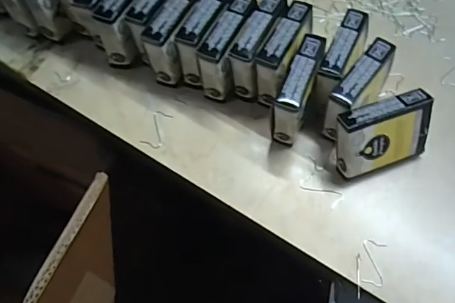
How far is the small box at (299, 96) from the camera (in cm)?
35.1
